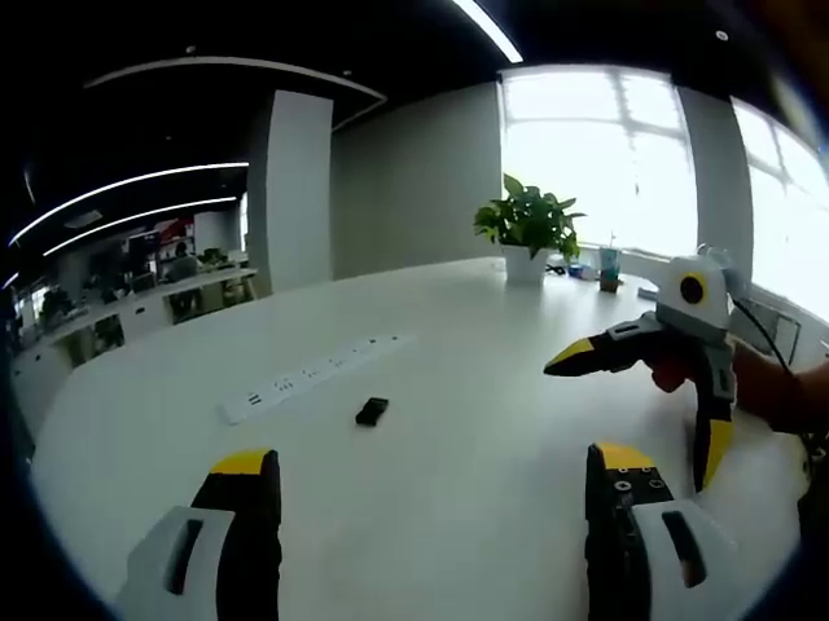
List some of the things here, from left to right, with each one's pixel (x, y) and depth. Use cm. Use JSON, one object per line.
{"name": "white power strip", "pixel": [268, 395], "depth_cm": 27.0}
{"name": "green potted plant", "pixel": [529, 224], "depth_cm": 73.7}
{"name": "blue cup", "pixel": [609, 258], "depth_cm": 77.2}

